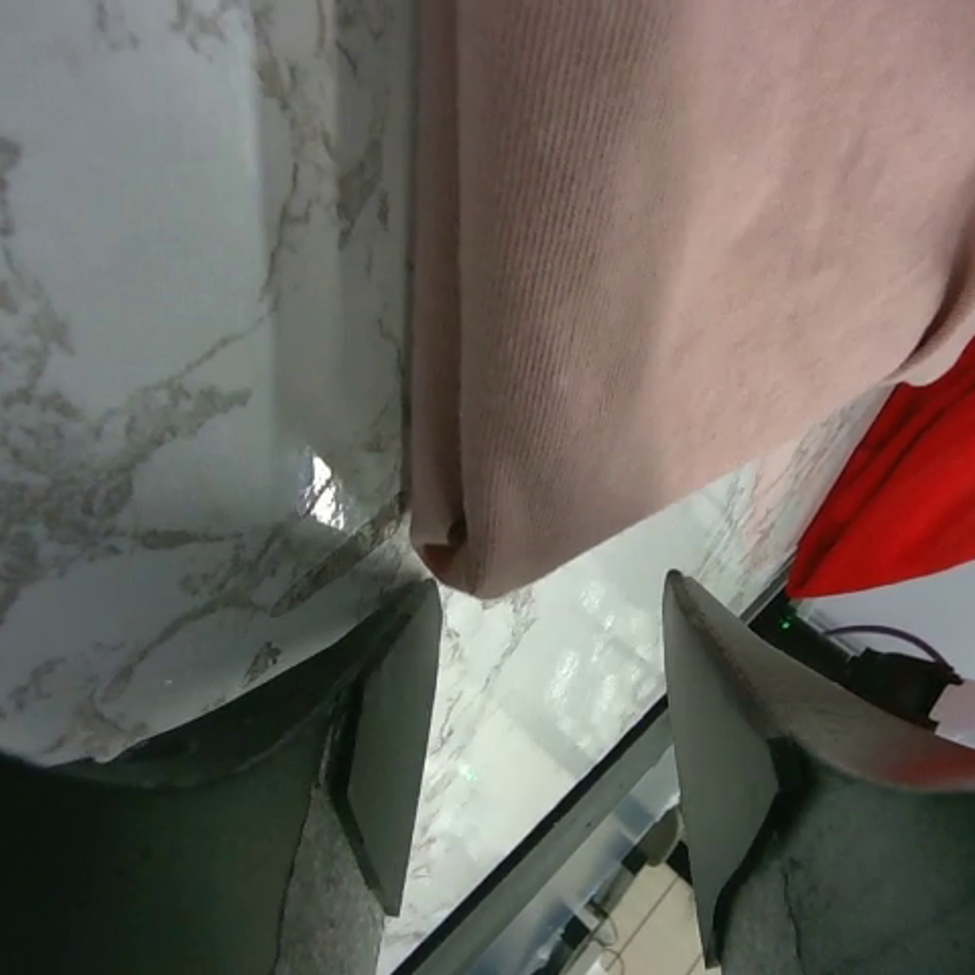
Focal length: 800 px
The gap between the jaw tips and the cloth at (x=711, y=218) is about 0.079m.
